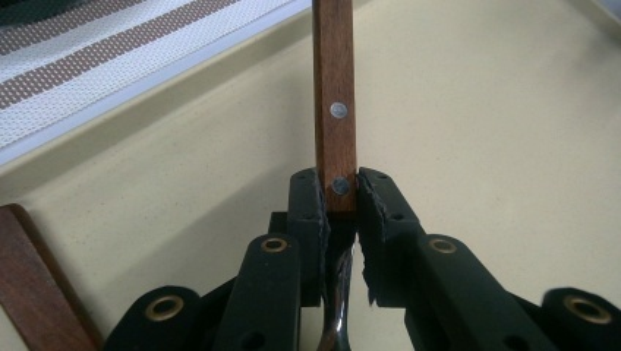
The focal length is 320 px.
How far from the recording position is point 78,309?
0.311 feet

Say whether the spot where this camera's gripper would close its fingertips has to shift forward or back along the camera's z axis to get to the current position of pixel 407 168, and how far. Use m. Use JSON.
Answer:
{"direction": "forward", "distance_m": 0.039}

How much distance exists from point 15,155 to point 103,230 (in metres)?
0.04

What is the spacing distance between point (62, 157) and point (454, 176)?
0.543 feet

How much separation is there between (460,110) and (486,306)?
0.14 metres

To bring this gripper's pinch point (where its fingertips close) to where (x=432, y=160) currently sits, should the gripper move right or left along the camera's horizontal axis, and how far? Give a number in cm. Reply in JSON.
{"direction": "right", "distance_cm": 5.1}

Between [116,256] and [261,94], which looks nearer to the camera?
[116,256]

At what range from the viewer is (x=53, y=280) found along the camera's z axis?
0.09 meters

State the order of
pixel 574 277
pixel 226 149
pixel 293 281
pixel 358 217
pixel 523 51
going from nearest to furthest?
1. pixel 293 281
2. pixel 358 217
3. pixel 226 149
4. pixel 574 277
5. pixel 523 51

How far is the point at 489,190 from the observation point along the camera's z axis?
0.523 ft

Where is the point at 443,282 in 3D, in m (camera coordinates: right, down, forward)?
(0.025, 0.020, 0.060)

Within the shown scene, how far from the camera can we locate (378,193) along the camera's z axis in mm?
87

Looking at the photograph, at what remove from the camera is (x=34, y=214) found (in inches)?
4.26

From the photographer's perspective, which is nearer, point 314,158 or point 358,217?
point 358,217

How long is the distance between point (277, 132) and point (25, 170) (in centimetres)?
9.0

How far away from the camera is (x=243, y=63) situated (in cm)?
14.5

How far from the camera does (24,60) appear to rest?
130 millimetres

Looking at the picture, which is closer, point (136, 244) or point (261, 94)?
point (136, 244)

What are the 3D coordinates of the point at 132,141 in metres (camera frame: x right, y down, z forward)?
(-0.070, -0.014, 0.125)

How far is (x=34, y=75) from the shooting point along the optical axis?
5.06 inches

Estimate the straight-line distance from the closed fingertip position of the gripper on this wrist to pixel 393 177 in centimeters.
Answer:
4.6

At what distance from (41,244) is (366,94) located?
0.14 meters

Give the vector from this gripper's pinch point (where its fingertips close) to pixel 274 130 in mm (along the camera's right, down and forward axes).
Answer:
(-26, -27, 29)

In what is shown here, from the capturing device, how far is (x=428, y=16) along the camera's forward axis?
196 mm

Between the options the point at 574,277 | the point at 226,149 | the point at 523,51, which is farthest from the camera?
the point at 523,51

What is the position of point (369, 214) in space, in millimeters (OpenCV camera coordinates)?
(16, 10, 85)
